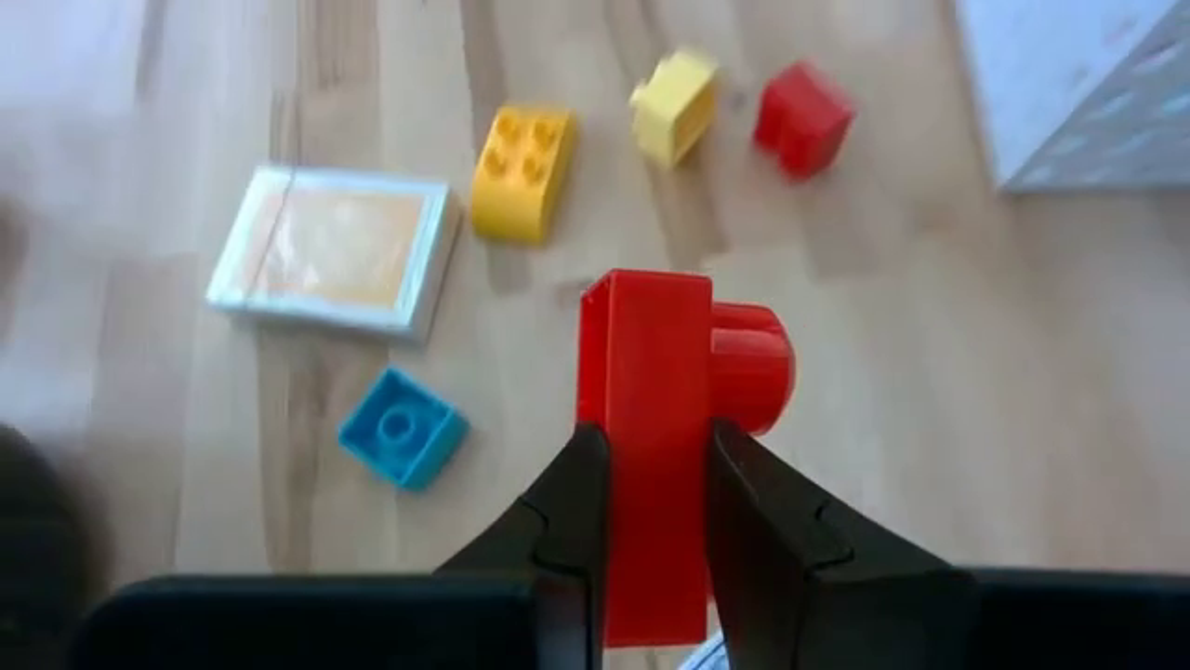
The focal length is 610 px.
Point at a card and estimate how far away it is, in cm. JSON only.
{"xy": [333, 250], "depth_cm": 24.6}
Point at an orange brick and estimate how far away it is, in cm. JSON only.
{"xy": [517, 175], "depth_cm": 24.9}
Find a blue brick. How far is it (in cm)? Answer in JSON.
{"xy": [402, 427], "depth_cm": 22.3}
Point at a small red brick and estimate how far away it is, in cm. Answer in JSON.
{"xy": [802, 118], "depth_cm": 23.1}
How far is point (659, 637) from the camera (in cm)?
9.8
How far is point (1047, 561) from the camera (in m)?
0.202
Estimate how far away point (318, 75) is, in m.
0.304
